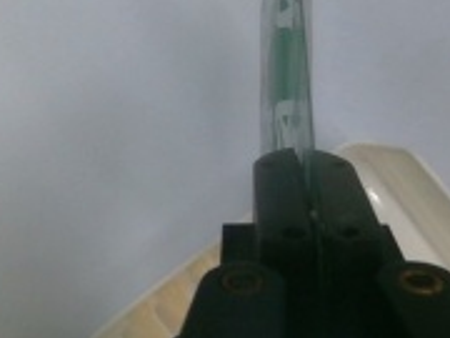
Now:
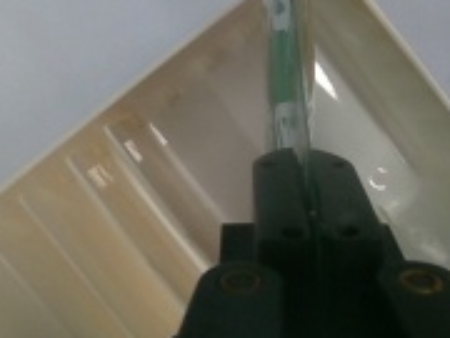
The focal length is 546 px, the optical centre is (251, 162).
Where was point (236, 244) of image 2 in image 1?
on the gripper
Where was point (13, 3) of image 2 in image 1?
[130, 143]
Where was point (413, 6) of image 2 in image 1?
out of view
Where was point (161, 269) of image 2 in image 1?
out of view
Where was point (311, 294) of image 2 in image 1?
on the gripper
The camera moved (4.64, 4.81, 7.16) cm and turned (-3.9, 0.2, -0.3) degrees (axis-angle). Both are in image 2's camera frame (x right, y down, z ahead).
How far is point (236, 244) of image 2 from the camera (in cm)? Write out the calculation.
In image 1: it moves with the camera, so can't triangulate
Depth ~ 9.5 cm
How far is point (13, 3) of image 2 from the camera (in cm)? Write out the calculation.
In image 1: (130, 143)
Lens distortion: small
With the camera's turn undone = (130, 143) rotated by (3.9, -0.2, 0.3) degrees = (128, 105)
Parallax in x = 128 - 13 = 115 px
Pixels from centre = 128 - 251 = -123 px
Depth = (focal length * move right - pixels from centre * move ahead) / parallax = (546 * 4.64 - (-123) * 7.16) / 115 = (2533.44 - (-880.68)) / 115 = 3414.12 / 115 = 29.7 cm
